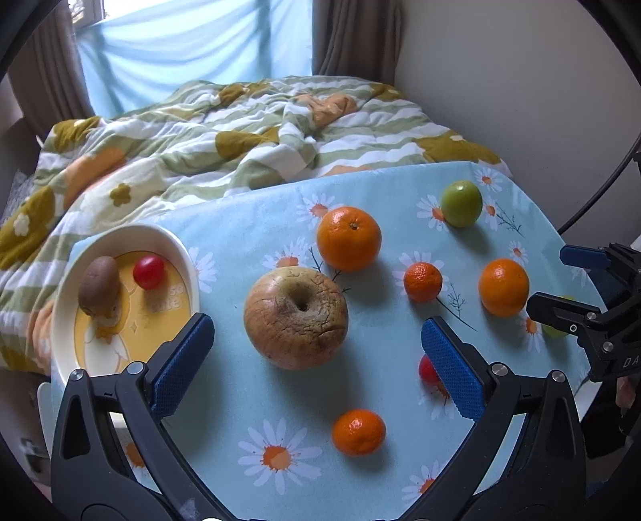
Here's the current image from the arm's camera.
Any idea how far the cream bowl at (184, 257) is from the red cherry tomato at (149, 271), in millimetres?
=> 43mm.
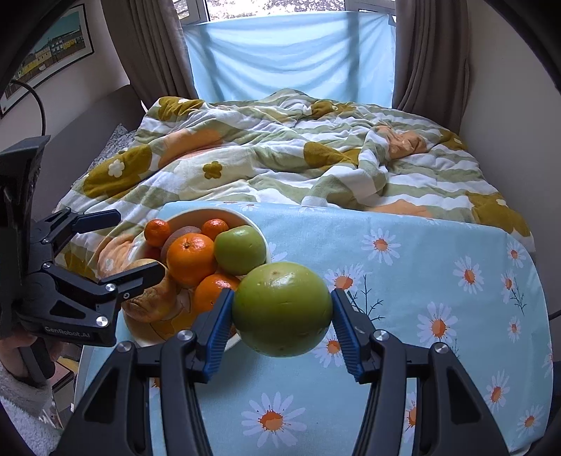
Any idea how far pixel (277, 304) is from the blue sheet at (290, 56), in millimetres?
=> 1443mm.
